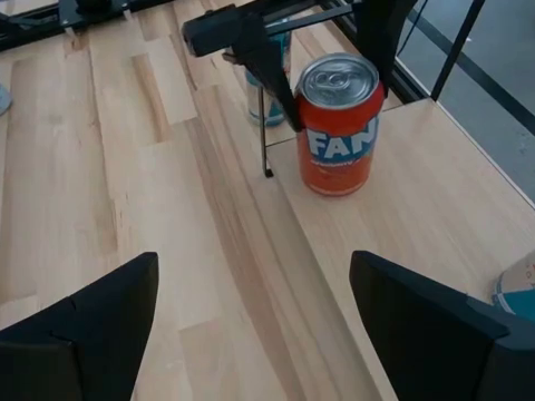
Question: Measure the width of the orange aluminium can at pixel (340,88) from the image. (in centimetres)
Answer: Around 5.4 cm

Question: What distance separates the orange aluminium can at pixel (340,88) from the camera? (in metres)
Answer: Around 0.253 m

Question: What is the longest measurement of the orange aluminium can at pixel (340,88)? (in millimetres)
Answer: Around 119 mm

